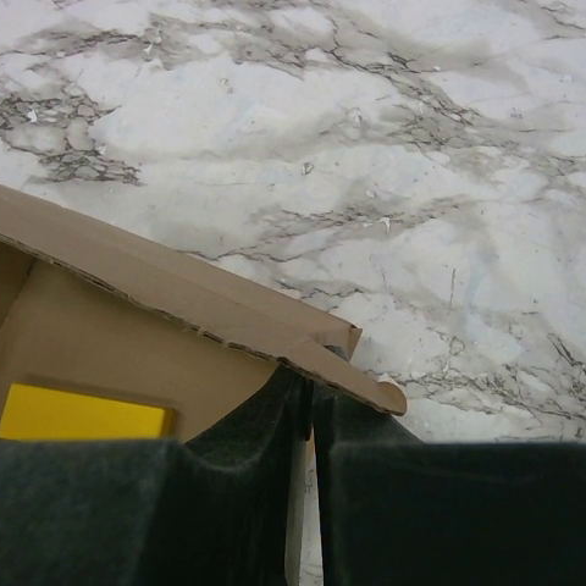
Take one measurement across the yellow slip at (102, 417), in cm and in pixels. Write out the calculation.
Real span ≈ 8.9 cm
Opposite edges: (3, 410), (173, 422)
Apparent span = sqrt((173 - 3)^2 + (422 - 410)^2) = 170 px
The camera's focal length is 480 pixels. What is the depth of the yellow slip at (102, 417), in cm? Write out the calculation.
Depth = focal length * real span / apparent span = 480 * 8.9 / 170 = 25.1 cm
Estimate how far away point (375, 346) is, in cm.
26.5
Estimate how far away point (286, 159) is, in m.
0.29
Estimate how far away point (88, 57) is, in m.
0.32
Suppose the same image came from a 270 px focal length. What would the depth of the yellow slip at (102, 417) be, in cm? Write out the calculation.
Depth = focal length * real span / apparent span = 270 * 8.9 / 170 = 14.1 cm
